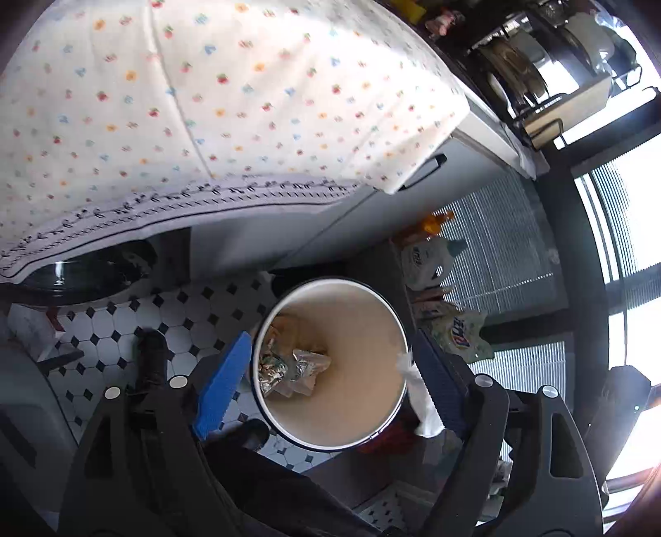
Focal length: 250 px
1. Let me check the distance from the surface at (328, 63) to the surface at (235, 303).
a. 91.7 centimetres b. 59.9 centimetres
a
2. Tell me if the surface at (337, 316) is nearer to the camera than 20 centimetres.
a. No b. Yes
a
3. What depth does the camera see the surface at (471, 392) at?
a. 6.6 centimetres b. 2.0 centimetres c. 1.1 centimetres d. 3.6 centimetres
a
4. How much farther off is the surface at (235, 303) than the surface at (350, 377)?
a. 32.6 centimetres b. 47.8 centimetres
b
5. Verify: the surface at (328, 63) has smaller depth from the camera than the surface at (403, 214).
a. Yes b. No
a
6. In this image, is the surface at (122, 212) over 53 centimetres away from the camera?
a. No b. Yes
a
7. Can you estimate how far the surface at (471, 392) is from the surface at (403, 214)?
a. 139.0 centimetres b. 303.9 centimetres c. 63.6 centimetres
c
